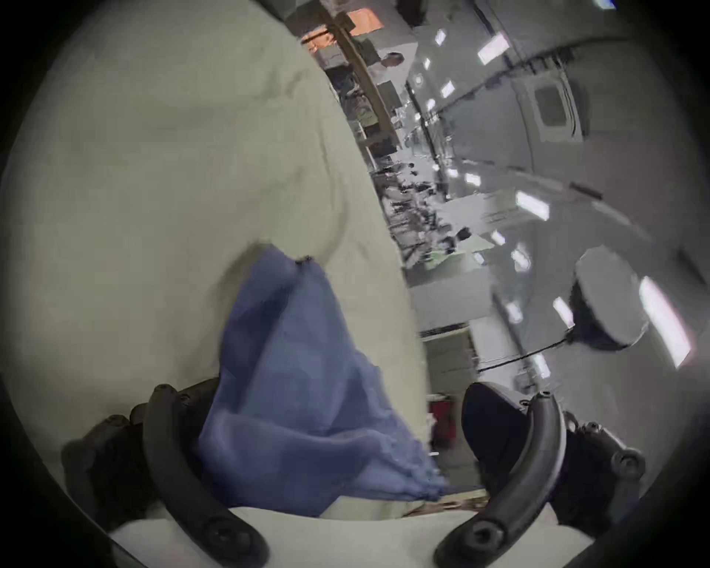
Can you tell how far the point at 471,311 is from the camera, in m? Round it.
Answer:
3.5 m
Let me know the depth of the point at 486,307. Use m. Round it.
Answer:
3.4 m
Quick one: depth of the point at 519,169, in m? Round it.
Answer:
4.7 m
Camera distance of the point at 413,388, in m? Round it.
Answer:
0.7 m
Give me the direct distance from the point at 486,307 to the point at 471,311. Use m. Round it.
Answer:
0.3 m
Let me know whether the point at 470,357 is farther from the camera than 0.64 m. Return a boolean.
Answer:
true
Estimate the camera's range to the point at 443,318. Use m. Round it.
Answer:
3.6 m
